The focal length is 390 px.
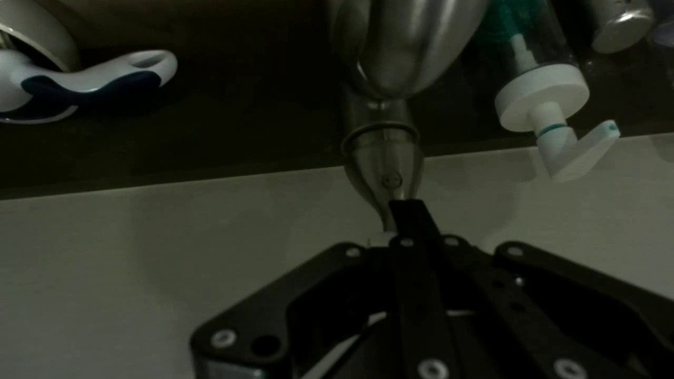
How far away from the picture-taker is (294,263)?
1.069 ft

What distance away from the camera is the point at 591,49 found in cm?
30.2

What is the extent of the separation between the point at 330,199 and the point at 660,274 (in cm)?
27.6

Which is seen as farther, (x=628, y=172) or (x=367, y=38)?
(x=628, y=172)

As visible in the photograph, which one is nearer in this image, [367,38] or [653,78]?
[367,38]

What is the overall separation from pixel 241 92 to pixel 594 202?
33.2 cm

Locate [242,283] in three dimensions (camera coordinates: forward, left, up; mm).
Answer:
(322, 81, -78)

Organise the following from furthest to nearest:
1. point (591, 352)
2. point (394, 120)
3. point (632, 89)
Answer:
point (632, 89) → point (394, 120) → point (591, 352)

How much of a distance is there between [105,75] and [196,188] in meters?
0.114

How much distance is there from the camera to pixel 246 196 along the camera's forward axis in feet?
1.140

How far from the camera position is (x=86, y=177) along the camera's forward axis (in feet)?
1.159

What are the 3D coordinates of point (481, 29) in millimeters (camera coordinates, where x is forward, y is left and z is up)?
(322, -118, 134)

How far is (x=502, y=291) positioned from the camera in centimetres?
9.5

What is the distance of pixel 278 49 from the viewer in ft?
1.159

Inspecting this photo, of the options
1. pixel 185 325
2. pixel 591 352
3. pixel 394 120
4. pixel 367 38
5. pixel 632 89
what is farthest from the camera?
pixel 632 89

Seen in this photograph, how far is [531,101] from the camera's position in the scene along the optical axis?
10.51 inches

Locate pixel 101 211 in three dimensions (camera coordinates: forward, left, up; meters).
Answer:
(0.347, 0.213, -0.019)

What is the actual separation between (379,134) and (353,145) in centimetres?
1.8

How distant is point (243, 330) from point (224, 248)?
257 millimetres

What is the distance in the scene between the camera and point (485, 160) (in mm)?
352

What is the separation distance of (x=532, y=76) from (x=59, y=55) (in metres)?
0.344

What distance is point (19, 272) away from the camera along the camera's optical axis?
331mm

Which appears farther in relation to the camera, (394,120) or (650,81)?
(650,81)
